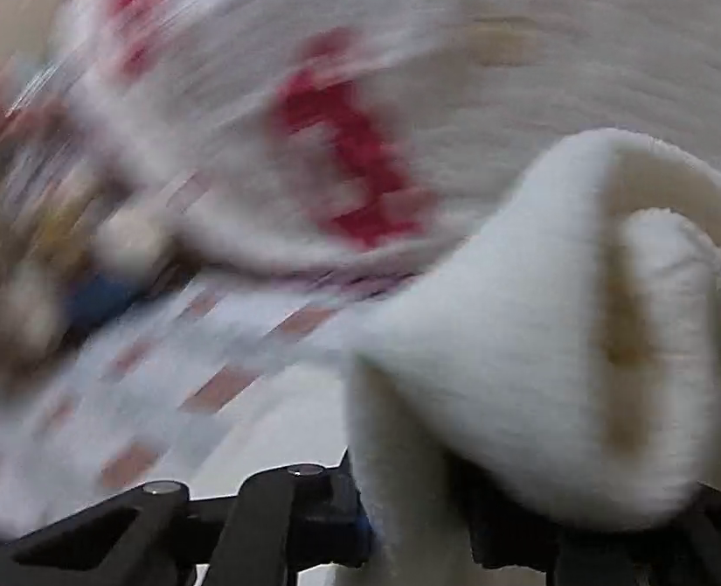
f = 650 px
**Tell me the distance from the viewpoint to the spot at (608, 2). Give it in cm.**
Its depth is about 43.5 centimeters.

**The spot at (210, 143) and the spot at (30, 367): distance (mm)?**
Straight line: 435 millimeters.

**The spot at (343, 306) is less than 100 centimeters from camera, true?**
Yes

